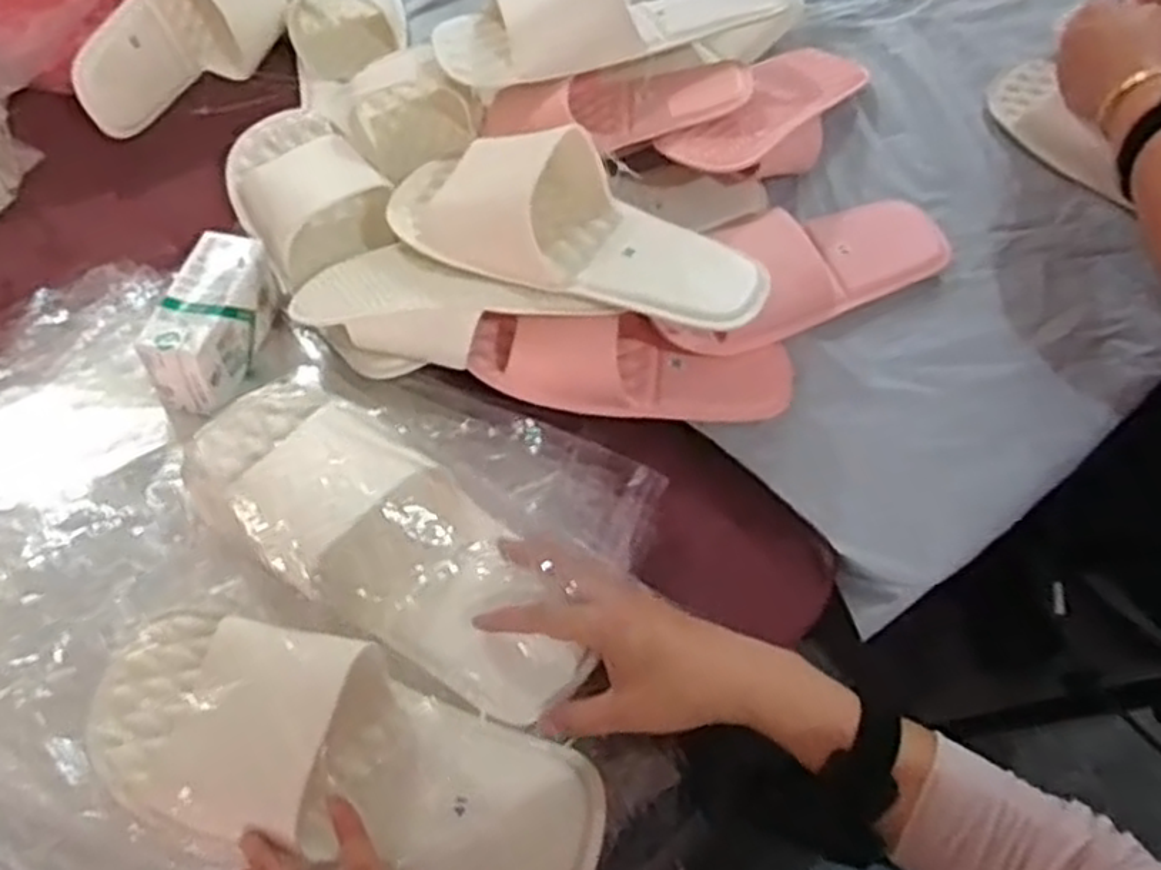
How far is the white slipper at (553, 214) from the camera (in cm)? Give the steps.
Edges: (390, 195), (768, 282)
True size across the line of sight ≈ 25.7 cm
Apparent size = √((768 - 390)² + (282 - 195)²) = 388 px
Focal length ≈ 950 px
Distance = focal length × true size / apparent size = 950 × 25.7 / 388 = 62.9 cm
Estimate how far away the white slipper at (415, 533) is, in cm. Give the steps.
Edges: (212, 417), (587, 676)
True size across the line of sight ≈ 25.8 cm
Apparent size = √((587 - 212)² + (676 - 417)²) = 456 px
Distance = focal length × true size / apparent size = 950 × 25.8 / 456 = 53.8 cm
